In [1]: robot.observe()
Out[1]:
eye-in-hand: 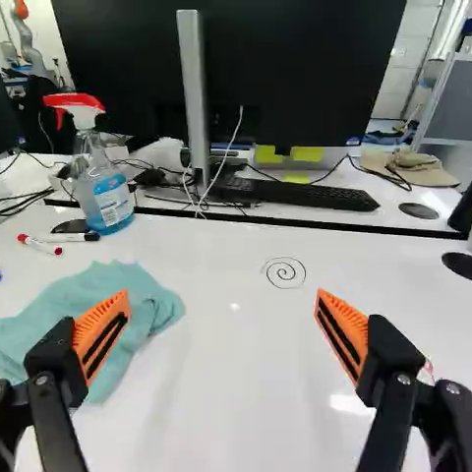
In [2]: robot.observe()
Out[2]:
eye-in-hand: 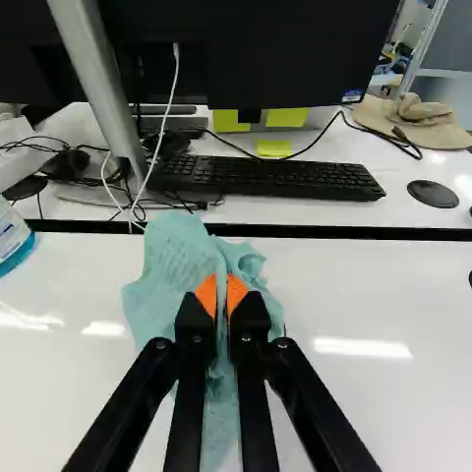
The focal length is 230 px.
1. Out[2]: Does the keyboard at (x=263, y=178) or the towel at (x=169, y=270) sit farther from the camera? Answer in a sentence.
Of the keyboard at (x=263, y=178) and the towel at (x=169, y=270), the one with the larger depth is the keyboard.
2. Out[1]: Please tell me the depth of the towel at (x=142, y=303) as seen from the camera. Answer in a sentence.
Relative to the camera, the towel at (x=142, y=303) sits at a depth of 0.302 m.
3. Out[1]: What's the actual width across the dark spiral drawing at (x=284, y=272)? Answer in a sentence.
The true width of the dark spiral drawing at (x=284, y=272) is 0.075 m.
